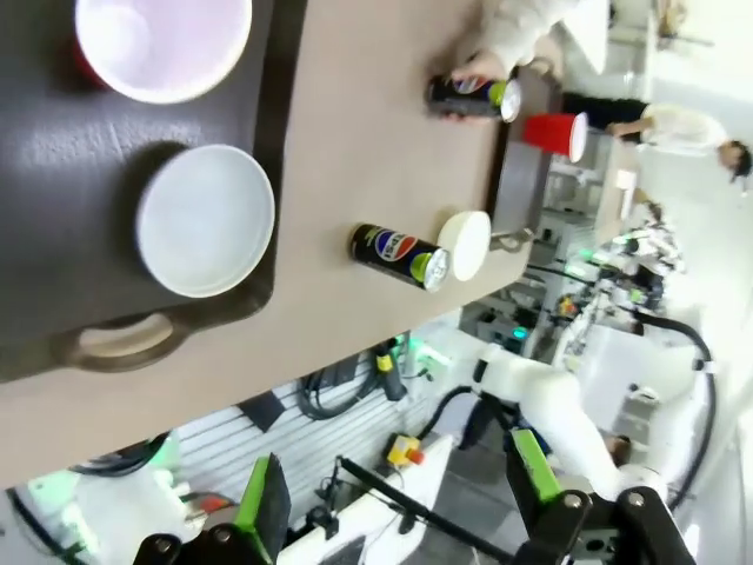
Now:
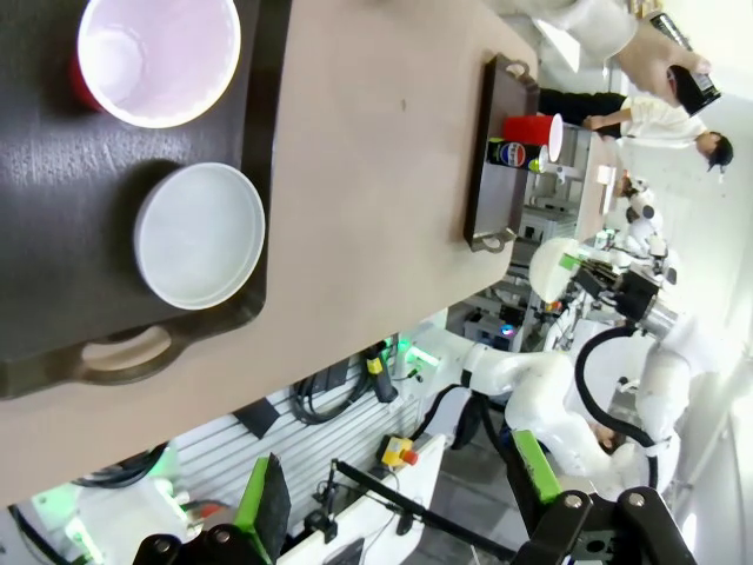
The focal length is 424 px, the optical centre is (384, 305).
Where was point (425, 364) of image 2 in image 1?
[436, 363]
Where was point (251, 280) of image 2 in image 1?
[258, 269]
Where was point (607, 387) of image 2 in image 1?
[617, 394]
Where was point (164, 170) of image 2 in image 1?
[170, 151]
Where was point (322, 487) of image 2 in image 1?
[326, 484]
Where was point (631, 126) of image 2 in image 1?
[652, 134]
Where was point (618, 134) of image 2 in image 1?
[639, 141]
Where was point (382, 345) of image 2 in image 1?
[393, 342]
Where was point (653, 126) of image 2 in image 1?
[675, 136]
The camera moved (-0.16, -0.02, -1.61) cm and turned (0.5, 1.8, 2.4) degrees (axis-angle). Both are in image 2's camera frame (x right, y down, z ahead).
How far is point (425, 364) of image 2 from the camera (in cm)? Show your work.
Same point in image 1: (436, 363)
Lens distortion: small
With the camera's turn undone = (436, 363) rotated by (-0.5, -1.8, -2.4) degrees = (425, 365)
Parallax in y = 365 − 364 = 1 px, too small to triangulate
Depth by eye ≈ 99.3 cm
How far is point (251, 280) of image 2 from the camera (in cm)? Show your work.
Same point in image 1: (258, 269)
Lens distortion: small
With the camera's turn undone = (258, 269) rotated by (-0.5, -1.8, -2.4) degrees = (242, 278)
Parallax in x = 242 − 251 = -9 px, too small to triangulate
Depth by eye ≈ 40.3 cm
